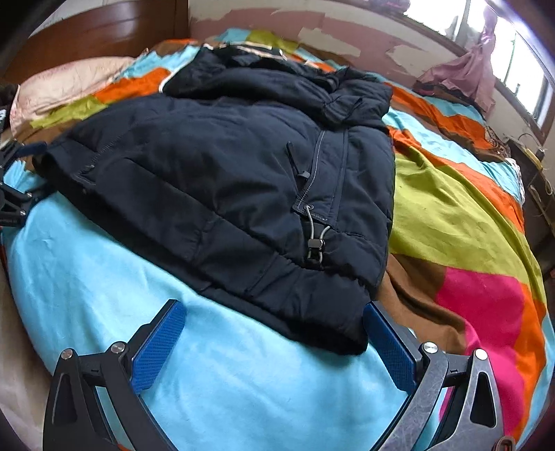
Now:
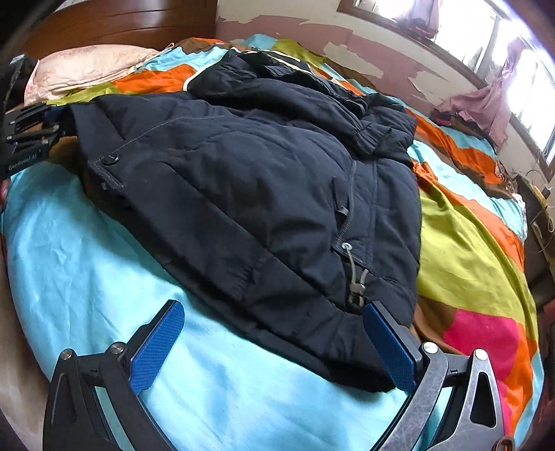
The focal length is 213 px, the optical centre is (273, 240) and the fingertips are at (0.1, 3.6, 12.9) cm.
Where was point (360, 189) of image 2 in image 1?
[327, 156]
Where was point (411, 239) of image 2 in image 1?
[381, 196]
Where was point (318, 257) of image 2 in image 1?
[271, 216]
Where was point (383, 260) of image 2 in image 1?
[348, 216]
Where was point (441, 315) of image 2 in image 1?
[429, 275]
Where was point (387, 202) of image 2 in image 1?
[357, 164]
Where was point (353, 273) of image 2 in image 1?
[312, 230]
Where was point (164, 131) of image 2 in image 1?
[129, 132]
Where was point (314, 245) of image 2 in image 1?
[263, 204]
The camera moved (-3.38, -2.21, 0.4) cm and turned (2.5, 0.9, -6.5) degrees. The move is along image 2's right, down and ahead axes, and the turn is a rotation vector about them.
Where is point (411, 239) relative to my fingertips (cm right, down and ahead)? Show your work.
In image 1: (381, 196)
Lens distortion: too large to triangulate
Depth by eye ≈ 18.1 cm
Right of the camera ≈ 13.9 cm
Down from the camera ≈ -0.1 cm
Offset = (right, down, depth) - fingertips = (13.9, -0.1, 18.1) - (0.1, 3.6, 12.9) = (13.8, -3.7, 5.2) cm
Would the fingertips close on that exact spot? no
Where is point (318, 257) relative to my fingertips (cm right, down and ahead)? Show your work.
In image 1: (271, 216)
Lens distortion: small
Corrected for the turn = (271, 216) rotated by (-2.5, -0.9, 6.5) degrees = (270, 225)
Shift in x = 270 - 318 = -48 px
Pixels from centre = 270 - 273 = -3 px
Depth = (focal length * move right - pixels from centre * move ahead) / shift = (213 * (-3.38) - (-3) * 0.4) / (-48) = (-719.94 - (-1.2)) / (-48) = -718.74 / (-48) = 15.0 cm
Right of the camera = (x - centre x) * depth / focal length = (318 - 273) * 15.0 / 213 = 3.2 cm
Down from the camera = (y - centre y) * depth / focal length = (257 - 240) * 15.0 / 213 = 1.2 cm
Offset = (right, down, depth) - fingertips = (3.2, 1.2, 15.0) - (0.1, 3.6, 12.9) = (3.1, -2.4, 2.1) cm
Would the fingertips close on that exact spot? no
